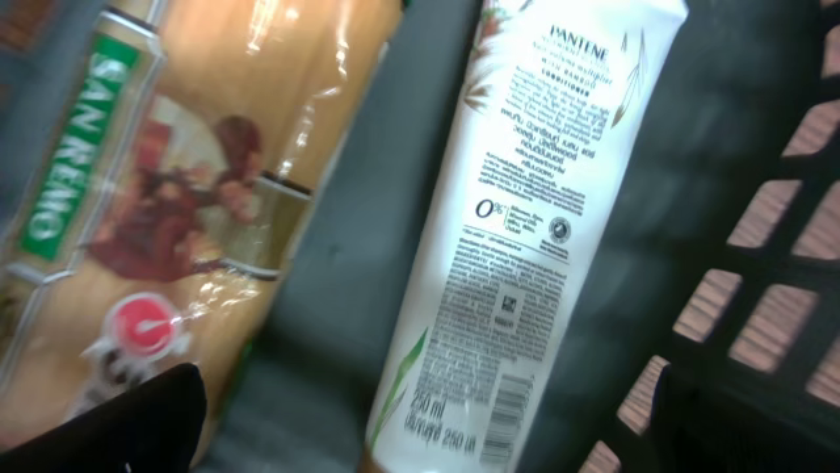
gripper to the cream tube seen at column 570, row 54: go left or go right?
right
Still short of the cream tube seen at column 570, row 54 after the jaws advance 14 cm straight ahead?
no
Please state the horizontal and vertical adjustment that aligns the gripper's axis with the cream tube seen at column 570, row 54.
right by 4.9 cm, up by 6.5 cm
